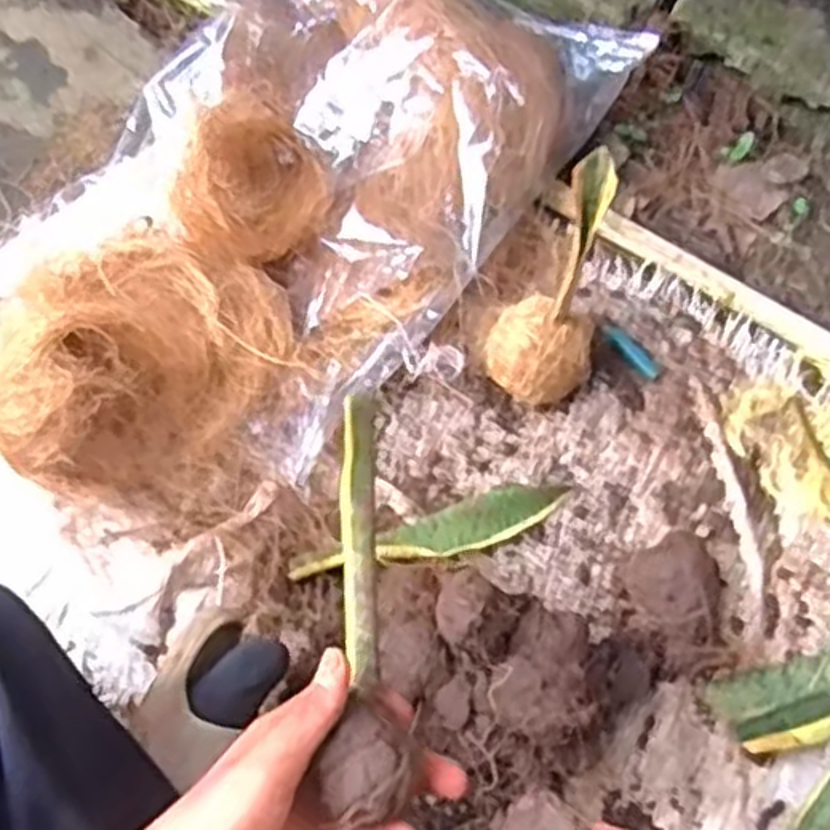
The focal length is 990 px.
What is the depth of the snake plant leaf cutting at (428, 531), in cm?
68.4
